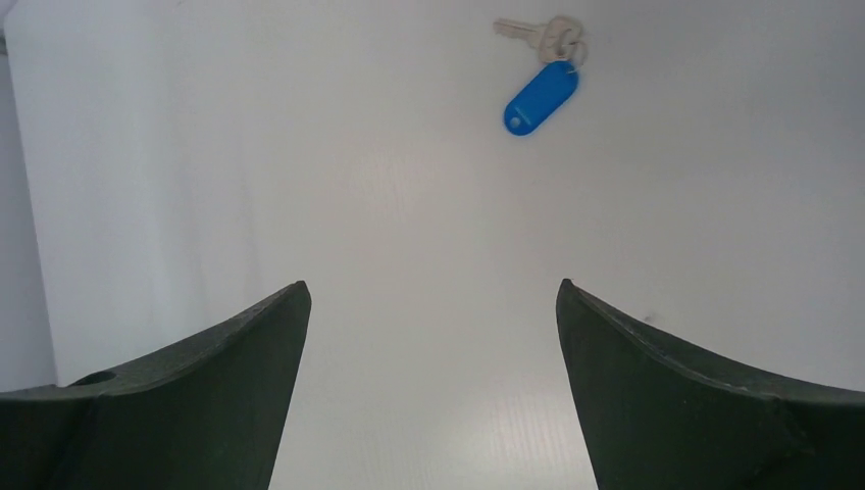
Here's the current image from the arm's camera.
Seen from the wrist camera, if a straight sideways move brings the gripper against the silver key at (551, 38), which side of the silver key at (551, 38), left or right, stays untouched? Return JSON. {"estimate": "right"}
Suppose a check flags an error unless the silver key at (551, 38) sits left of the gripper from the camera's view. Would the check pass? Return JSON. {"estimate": "no"}
